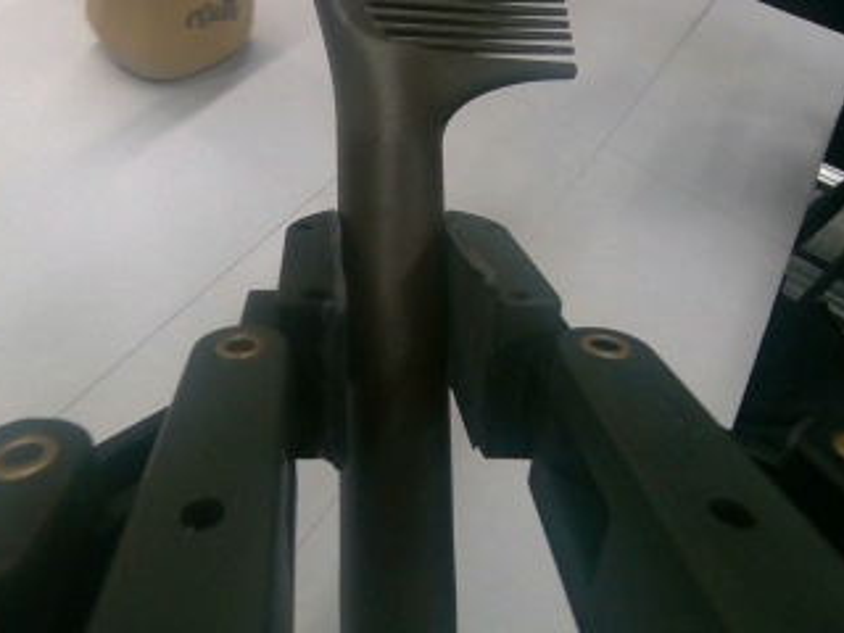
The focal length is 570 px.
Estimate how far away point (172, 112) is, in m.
0.29
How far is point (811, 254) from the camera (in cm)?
119.8
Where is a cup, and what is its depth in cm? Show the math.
Pixel: (170, 35)
Edges: (98, 40), (246, 40)
Size in pixels = 246 − 98 = 148 px
Real size ≈ 7.4 cm
Distance from the camera = focal length × real size / size in pixels = 570 × 7.4 / 148 = 28.5 cm
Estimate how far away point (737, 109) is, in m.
0.35
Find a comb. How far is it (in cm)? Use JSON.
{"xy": [394, 265], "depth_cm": 9.3}
